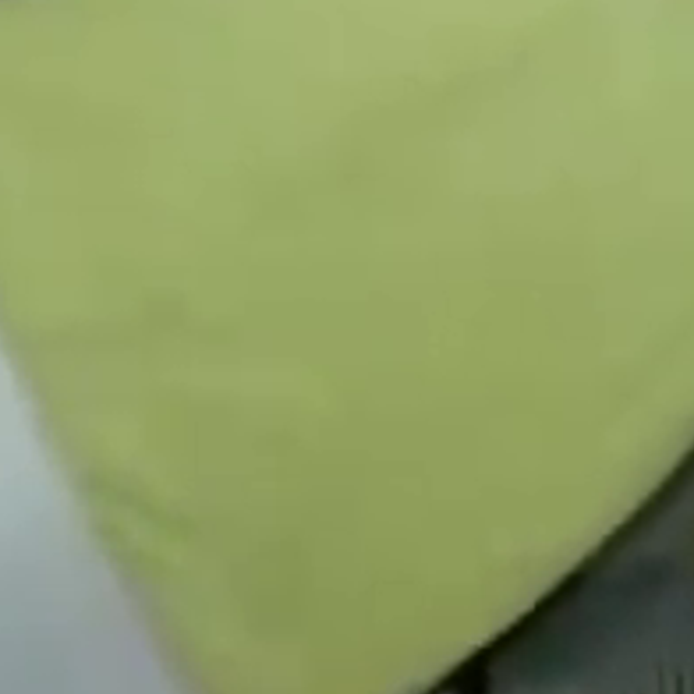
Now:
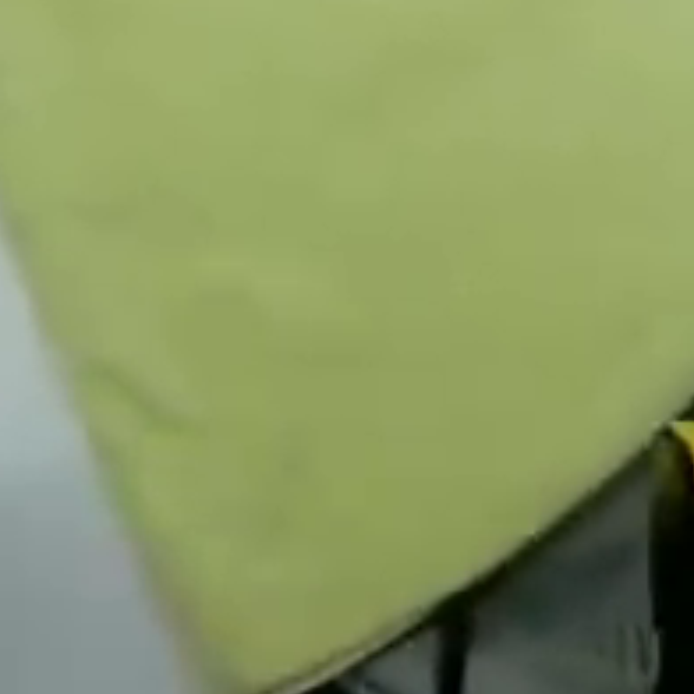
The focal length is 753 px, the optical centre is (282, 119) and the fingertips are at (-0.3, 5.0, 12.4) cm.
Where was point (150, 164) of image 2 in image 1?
[140, 276]
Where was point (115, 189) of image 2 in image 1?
[107, 303]
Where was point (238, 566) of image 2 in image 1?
[253, 654]
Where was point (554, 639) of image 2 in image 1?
[565, 693]
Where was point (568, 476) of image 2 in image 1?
[570, 538]
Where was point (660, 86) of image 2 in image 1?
[643, 134]
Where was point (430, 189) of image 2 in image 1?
[416, 270]
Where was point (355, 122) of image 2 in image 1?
[339, 211]
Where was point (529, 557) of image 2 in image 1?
[536, 618]
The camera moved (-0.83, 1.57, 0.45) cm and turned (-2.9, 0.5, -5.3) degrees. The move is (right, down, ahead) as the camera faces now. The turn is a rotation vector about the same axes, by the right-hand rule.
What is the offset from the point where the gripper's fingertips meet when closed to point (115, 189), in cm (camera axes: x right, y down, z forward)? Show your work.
In image 1: (107, 303)
Lens distortion: too large to triangulate
Depth ~ 17.1 cm
Right of the camera = (x - centre x) * depth / focal length = (115 - 282) * 17.1 / 753 = -3.8 cm
Down from the camera = (y - centre y) * depth / focal length = (189 - 119) * 17.1 / 753 = 1.6 cm
From the fingertips = (right, down, depth) - fingertips = (-3.8, 1.6, 17.1) - (-0.3, 5.0, 12.4) = (-3.5, -3.4, 4.7) cm
Would closing now pinch that exact spot? no
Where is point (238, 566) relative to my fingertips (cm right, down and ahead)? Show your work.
In image 1: (253, 654)
Lens distortion: too large to triangulate
Depth ~ 12.7 cm
Right of the camera ~ -0.9 cm
Down from the camera ~ 8.7 cm
From the fingertips = (right, down, depth) - fingertips = (-0.9, 8.7, 12.7) - (-0.3, 5.0, 12.4) = (-0.6, 3.7, 0.3) cm
Would closing now pinch that exact spot? no
